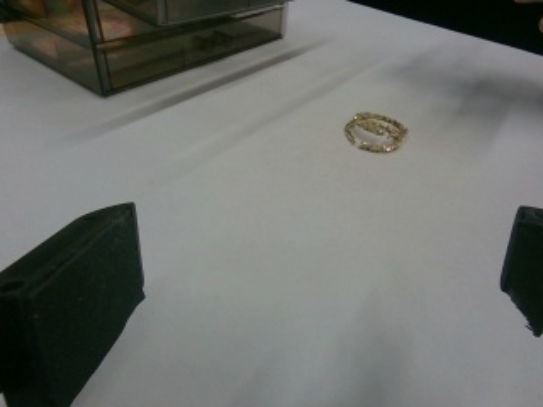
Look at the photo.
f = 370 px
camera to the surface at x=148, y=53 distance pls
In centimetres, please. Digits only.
30.0

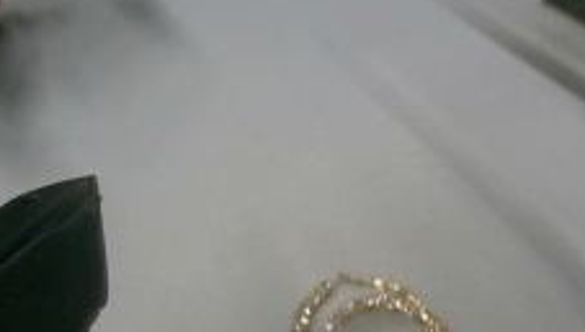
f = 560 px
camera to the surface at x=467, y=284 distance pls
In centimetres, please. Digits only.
18.1

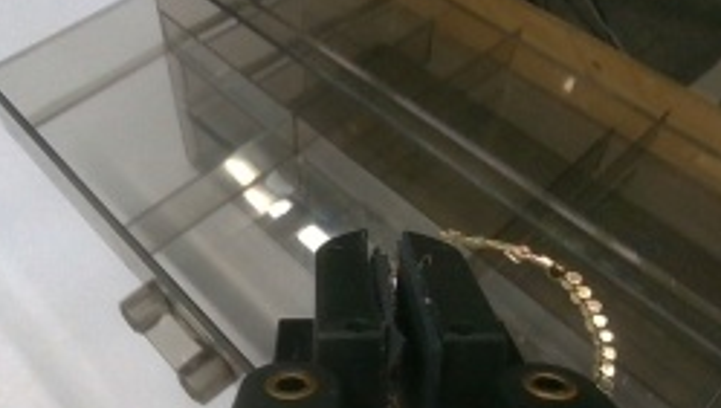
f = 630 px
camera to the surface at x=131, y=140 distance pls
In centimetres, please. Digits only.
30.8

